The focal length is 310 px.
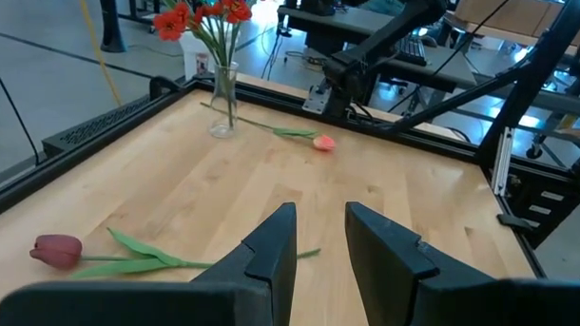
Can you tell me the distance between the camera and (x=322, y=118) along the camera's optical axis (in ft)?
2.511

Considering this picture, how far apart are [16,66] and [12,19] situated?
1522mm

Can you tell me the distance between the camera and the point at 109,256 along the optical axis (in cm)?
36.7

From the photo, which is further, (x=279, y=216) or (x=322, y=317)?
(x=322, y=317)

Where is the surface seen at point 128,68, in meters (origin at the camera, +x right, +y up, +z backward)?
(-1.632, 0.954, -3.115)

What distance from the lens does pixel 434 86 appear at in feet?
3.779

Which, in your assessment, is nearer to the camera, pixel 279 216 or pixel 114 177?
pixel 279 216

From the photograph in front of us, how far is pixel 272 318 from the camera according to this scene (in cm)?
5.9

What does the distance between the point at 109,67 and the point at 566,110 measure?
12.784 feet

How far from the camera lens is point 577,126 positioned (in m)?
2.398

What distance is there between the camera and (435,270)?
2.38 inches

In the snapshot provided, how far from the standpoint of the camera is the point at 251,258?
0.066m

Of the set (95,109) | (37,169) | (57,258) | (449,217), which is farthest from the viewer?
(95,109)

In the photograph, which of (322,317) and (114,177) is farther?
(114,177)

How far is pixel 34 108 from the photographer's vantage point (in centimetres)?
225.3

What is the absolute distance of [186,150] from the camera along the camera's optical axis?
57.1 cm

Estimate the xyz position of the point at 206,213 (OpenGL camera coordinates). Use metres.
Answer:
(-0.122, -0.074, -0.451)

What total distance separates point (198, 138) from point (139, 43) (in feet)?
12.561

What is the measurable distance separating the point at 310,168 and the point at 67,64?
10.986 feet

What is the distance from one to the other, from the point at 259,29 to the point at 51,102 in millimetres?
3054

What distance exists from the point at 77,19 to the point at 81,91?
2246mm

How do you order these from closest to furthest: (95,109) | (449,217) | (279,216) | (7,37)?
(279,216) → (449,217) → (95,109) → (7,37)

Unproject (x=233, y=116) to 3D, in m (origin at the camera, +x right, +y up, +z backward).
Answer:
(-0.115, 0.095, -0.630)
